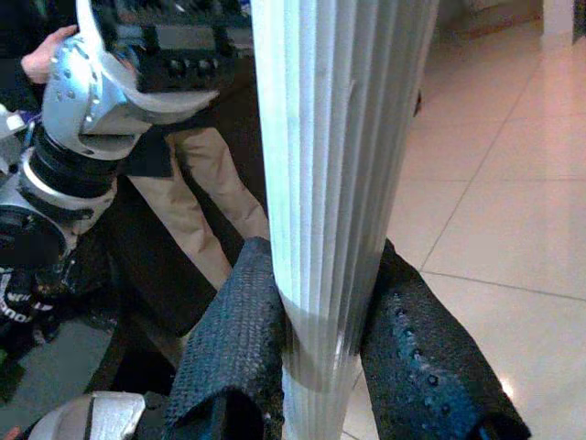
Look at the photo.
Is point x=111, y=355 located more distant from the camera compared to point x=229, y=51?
yep

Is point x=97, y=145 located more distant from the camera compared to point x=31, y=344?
nope

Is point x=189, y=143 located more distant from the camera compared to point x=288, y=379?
yep

